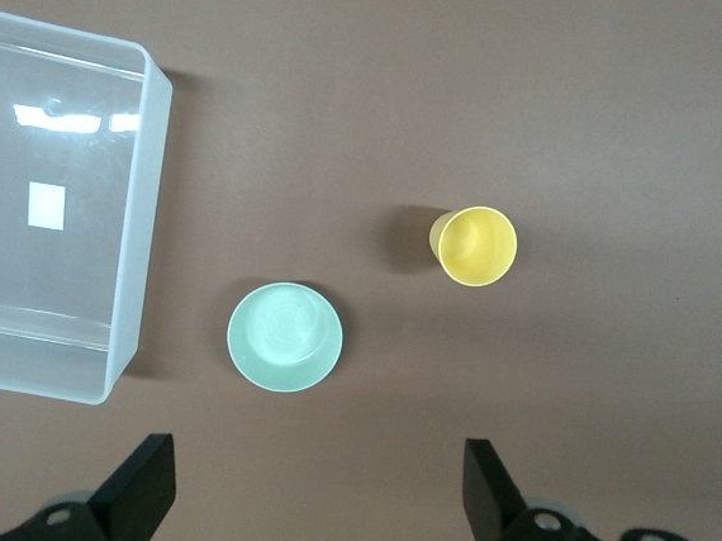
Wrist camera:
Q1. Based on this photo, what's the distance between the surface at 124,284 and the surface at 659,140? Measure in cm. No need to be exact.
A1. approx. 58 cm

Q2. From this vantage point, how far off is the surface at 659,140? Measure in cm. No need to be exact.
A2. approx. 55 cm

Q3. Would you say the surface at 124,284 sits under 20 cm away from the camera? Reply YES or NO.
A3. NO

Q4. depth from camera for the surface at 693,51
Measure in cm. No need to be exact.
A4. approx. 54 cm

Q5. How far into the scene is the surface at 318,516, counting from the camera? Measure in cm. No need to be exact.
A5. approx. 60 cm

